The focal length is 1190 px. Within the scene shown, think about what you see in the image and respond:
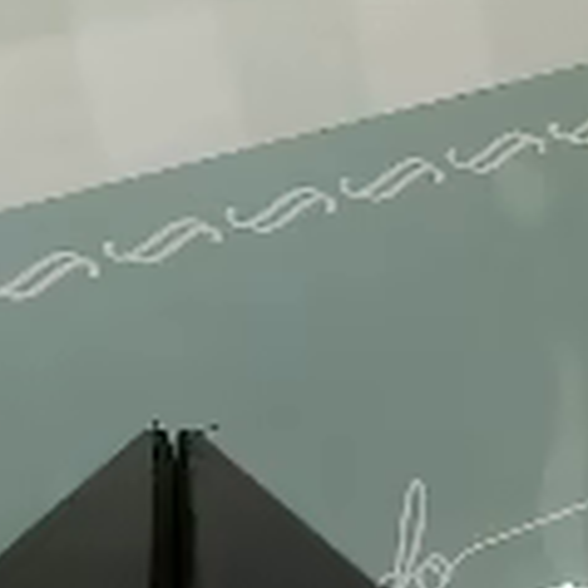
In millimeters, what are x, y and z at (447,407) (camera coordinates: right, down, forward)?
(45, 33, 355)

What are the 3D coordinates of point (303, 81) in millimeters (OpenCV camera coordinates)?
(3, -58, 324)

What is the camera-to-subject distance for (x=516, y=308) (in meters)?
0.361

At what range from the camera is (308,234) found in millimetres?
330

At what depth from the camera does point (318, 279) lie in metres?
0.333

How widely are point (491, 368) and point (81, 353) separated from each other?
0.126m

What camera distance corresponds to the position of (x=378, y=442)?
0.346 m

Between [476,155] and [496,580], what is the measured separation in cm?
12.9

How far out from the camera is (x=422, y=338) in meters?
0.349

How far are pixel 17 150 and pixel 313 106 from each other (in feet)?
0.272

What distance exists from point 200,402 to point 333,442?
0.043 meters

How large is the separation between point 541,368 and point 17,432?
160 millimetres

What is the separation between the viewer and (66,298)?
30.3cm

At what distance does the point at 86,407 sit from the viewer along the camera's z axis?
1.013ft

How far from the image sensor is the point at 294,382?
0.333 m

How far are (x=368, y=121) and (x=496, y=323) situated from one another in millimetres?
74

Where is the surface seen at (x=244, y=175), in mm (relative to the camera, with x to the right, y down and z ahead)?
(-13, -32, 320)

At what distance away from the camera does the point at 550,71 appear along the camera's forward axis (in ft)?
1.170
